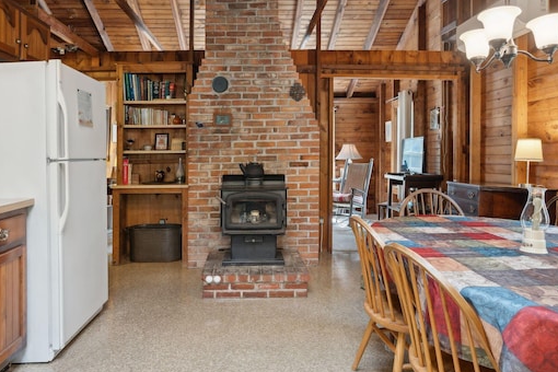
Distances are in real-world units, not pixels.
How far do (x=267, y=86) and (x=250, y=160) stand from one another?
2.55 feet

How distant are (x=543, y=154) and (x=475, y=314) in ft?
10.5

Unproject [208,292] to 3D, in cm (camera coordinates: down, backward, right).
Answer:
(87, -325, -58)

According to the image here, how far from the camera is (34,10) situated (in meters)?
2.99

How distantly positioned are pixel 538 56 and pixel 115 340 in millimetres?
4279

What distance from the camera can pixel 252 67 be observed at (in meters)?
4.06

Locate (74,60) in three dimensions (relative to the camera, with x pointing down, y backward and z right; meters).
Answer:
(-1.45, -4.45, -2.36)

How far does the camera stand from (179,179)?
14.7 ft

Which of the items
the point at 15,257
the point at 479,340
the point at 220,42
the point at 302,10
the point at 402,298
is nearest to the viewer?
the point at 479,340

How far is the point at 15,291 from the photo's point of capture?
2.03 metres

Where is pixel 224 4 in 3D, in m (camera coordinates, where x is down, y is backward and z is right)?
(-1.87, -4.03, -0.56)

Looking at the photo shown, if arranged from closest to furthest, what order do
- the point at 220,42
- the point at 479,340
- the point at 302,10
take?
the point at 479,340, the point at 220,42, the point at 302,10

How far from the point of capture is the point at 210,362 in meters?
2.25

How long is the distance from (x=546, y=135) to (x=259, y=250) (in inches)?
110

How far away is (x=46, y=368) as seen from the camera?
2154 mm

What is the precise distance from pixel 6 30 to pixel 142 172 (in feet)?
7.89

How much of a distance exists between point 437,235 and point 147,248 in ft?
10.4

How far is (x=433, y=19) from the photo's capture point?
555 centimetres

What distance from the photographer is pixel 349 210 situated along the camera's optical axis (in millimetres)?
7099

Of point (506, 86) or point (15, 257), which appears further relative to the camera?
point (506, 86)

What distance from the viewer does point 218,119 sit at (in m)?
4.05

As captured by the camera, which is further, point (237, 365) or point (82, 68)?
point (82, 68)

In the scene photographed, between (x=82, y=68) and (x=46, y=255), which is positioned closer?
(x=46, y=255)
